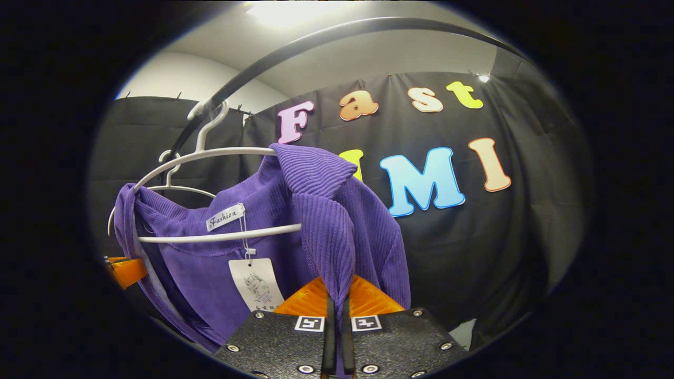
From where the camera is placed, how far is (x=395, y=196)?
2.306 feet

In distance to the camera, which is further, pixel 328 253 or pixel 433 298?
pixel 433 298

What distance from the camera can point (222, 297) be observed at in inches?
4.79

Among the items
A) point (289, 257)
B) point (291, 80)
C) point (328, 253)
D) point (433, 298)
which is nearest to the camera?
point (328, 253)

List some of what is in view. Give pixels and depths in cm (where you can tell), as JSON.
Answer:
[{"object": "garment", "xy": [210, 263], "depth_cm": 12.8}, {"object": "small woven label", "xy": [225, 217], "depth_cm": 14.3}, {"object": "white paper tag", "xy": [256, 284], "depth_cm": 13.4}, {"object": "rail", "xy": [295, 50]}]

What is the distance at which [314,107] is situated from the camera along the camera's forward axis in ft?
2.957

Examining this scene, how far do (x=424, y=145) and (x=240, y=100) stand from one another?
1847 mm

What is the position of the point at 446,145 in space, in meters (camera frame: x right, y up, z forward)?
(0.492, 0.248, 0.628)

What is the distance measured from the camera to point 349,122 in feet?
2.669

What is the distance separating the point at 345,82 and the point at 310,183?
1.075 meters

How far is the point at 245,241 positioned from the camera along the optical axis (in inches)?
5.73

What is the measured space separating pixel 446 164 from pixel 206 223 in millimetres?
806

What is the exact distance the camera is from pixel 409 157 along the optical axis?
69.3 centimetres

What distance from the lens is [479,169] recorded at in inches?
21.62

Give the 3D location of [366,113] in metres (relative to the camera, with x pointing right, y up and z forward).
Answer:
(0.149, 0.473, 0.781)

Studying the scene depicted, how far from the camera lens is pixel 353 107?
0.812 meters

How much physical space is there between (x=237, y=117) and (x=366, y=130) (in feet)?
3.469

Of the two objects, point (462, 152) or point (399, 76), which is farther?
point (399, 76)
